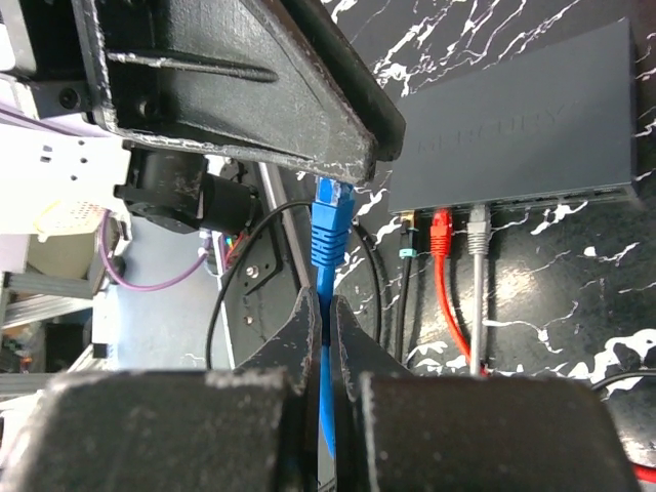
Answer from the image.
Give the coordinates of the red plug relative to where the fingertips meet when the gripper is closed, in inches, camera axes x right, y down, z forward.
Answer: (3.2, -1.2, 5.6)
In inches, what are the coordinates of the switch in a camera-aligned frame (x right, y down, z forward) whose origin is the gripper's fingertip point?
Answer: (4.7, -3.6, 4.3)
